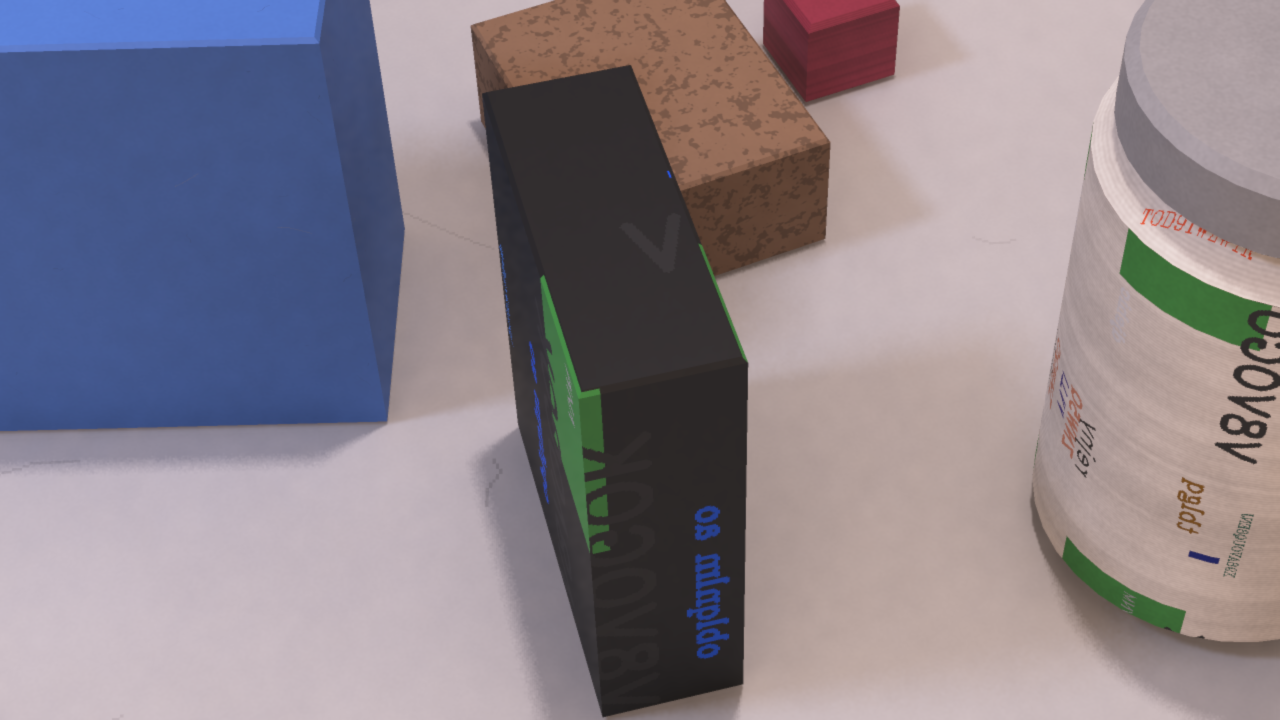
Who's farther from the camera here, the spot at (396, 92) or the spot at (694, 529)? spot at (396, 92)
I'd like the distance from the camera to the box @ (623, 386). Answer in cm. 31.0
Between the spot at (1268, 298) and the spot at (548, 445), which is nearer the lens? spot at (1268, 298)
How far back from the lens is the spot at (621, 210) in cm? 33.4
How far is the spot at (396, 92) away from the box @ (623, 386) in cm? 19.5
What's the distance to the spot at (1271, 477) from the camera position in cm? 34.0
